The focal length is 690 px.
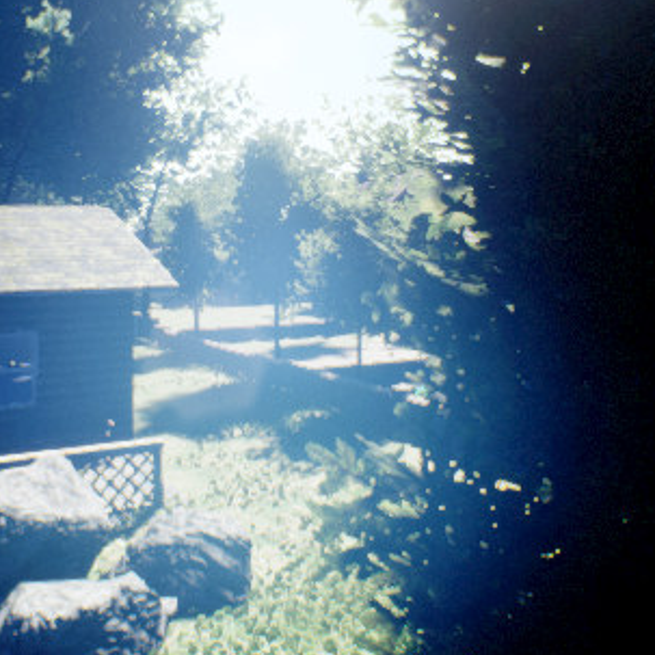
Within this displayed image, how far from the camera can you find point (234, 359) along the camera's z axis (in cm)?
2591

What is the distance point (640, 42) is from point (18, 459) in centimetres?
967

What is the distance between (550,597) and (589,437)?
1164mm

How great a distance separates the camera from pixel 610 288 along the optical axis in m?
4.73

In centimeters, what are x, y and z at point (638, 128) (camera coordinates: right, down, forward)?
(242, -159, 549)

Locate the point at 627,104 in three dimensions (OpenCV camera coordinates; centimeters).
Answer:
(208, -158, 485)

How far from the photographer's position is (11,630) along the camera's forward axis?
22.5 feet

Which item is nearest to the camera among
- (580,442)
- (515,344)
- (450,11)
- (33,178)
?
(515,344)

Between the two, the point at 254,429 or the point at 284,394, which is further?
the point at 284,394

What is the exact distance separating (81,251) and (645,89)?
44.3 feet

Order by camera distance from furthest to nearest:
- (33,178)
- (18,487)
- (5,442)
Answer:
1. (33,178)
2. (5,442)
3. (18,487)

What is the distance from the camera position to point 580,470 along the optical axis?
543 cm

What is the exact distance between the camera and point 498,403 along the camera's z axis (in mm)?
5911

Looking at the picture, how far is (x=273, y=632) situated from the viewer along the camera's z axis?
312 inches

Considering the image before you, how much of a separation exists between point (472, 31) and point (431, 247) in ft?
7.01

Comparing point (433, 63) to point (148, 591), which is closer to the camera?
point (433, 63)

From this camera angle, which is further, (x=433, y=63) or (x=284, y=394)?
(x=284, y=394)

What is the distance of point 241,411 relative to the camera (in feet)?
60.8

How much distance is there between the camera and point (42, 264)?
14.5 m

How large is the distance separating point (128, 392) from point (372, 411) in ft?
19.7

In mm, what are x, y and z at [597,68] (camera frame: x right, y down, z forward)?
(1854, -1806, 4727)

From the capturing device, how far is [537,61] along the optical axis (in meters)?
5.90

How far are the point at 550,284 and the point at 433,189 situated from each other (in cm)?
180
